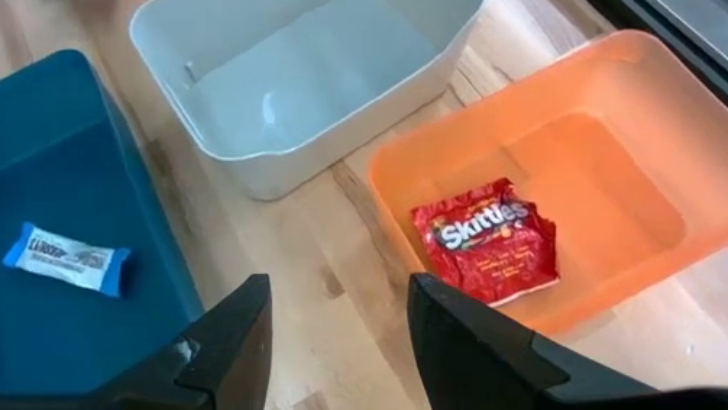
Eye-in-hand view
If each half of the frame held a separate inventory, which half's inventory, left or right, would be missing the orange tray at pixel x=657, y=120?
left
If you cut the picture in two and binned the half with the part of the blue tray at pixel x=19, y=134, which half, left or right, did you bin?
left
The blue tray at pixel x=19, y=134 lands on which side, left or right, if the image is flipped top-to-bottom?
left
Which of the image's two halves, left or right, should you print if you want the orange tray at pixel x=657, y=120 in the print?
right
